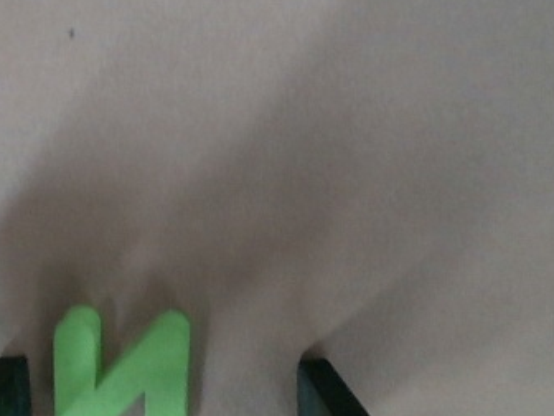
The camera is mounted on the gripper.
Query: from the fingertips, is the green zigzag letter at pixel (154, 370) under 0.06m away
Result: Yep.
